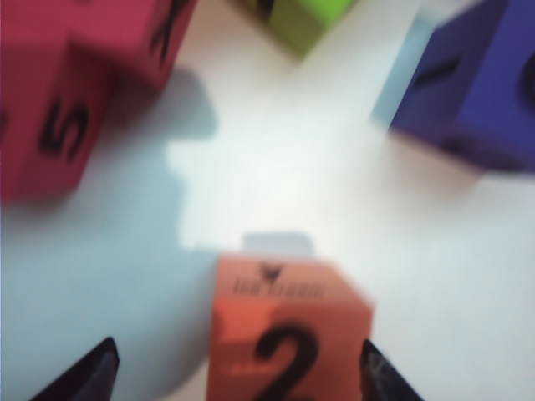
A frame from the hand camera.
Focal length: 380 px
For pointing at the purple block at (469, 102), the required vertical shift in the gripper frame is up.
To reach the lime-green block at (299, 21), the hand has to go right.
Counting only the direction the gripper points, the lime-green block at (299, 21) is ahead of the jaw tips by 7 cm.
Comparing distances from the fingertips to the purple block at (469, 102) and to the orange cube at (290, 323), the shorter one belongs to the orange cube.
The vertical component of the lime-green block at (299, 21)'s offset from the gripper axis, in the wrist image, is 7 cm up.
